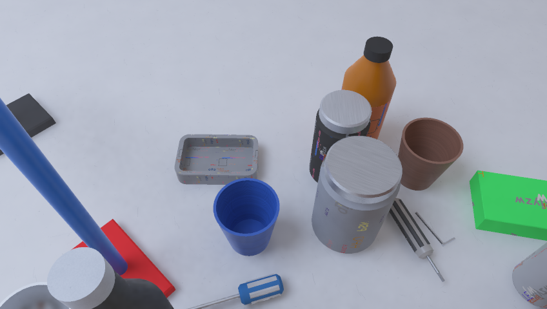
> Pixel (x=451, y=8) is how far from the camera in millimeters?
768
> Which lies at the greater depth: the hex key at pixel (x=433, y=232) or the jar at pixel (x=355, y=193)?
hex key
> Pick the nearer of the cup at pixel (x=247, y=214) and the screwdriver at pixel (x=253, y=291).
screwdriver
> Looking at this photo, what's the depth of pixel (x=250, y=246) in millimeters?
428
